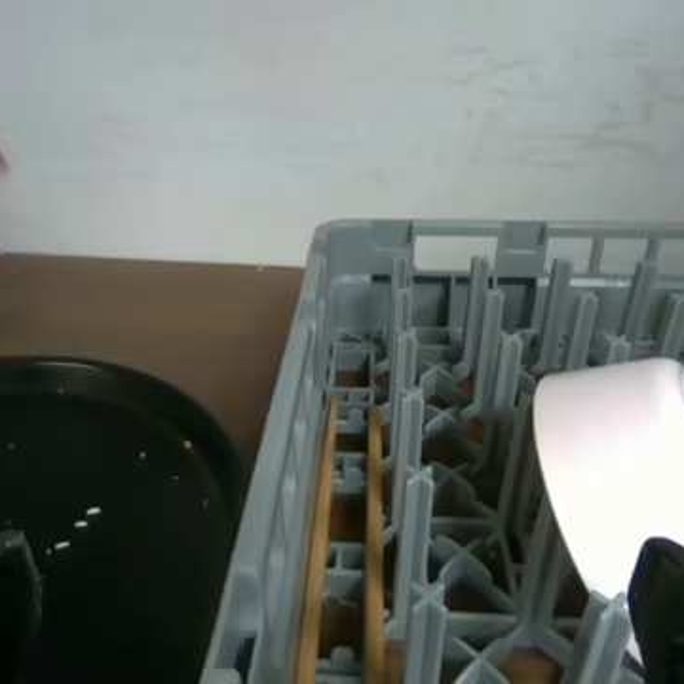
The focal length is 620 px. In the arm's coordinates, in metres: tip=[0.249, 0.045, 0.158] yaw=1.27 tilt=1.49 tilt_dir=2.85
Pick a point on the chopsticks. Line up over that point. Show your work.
Chopsticks: at (375, 517)
Where the gripper would land: below the image
Error right in the image ≈ 0.021 m
Error up in the image ≈ 0.171 m
Image right, in the arm's axes = (cos(yaw), sin(yaw)) = (cos(1.27), sin(1.27)) = (0.296, 0.955)
Image up, in the arm's axes = (-sin(yaw), cos(yaw)) = (-0.955, 0.296)
Move = error right × image right + error up × image up = 0.021 × (0.296, 0.955) + 0.171 × (-0.955, 0.296) = (-0.157, 0.071) m
Target = tip + move = (0.249, 0.045) + (-0.157, 0.071) = (0.092, 0.116) m
Distance to move = √((-0.157)² + 0.071²) = 0.172 m
Lined up to begin with (within 0.02 m)? 0.172 ≥ 0.02, so no
